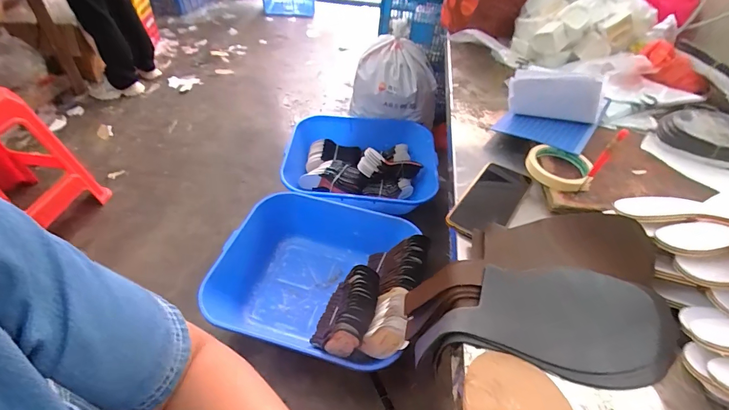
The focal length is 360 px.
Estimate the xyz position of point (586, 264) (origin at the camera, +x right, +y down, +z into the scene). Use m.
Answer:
(0.278, 0.075, 0.448)

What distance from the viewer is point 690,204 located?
472 mm

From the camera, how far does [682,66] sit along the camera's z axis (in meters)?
0.684

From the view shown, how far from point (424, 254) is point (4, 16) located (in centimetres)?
232.9

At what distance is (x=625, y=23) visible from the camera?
0.722m

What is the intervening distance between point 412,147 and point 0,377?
1511 millimetres

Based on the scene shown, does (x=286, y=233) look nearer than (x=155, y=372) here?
No

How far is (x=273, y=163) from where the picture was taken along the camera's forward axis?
158.5 centimetres

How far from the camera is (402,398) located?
38.50 inches

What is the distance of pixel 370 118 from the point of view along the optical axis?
1.631 meters

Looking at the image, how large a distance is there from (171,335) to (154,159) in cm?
160.1

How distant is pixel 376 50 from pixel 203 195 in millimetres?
946

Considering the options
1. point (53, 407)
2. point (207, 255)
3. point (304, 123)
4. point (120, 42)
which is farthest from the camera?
point (120, 42)

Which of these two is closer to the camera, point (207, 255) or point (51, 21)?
point (207, 255)

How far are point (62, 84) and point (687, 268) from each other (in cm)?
241.0

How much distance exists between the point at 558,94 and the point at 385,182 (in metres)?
0.934

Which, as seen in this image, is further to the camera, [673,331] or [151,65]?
[151,65]

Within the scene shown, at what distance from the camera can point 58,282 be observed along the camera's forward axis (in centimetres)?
18.4

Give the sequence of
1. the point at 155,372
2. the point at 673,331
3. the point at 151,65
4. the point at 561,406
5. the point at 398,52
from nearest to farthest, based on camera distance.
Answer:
the point at 155,372, the point at 561,406, the point at 673,331, the point at 398,52, the point at 151,65

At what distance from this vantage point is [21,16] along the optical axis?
5.739 ft

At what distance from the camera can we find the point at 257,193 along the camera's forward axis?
61.41 inches

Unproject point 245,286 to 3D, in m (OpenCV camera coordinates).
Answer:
(-0.393, 0.268, 1.180)

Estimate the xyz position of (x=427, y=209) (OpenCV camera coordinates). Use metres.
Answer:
(0.260, 0.018, 1.481)
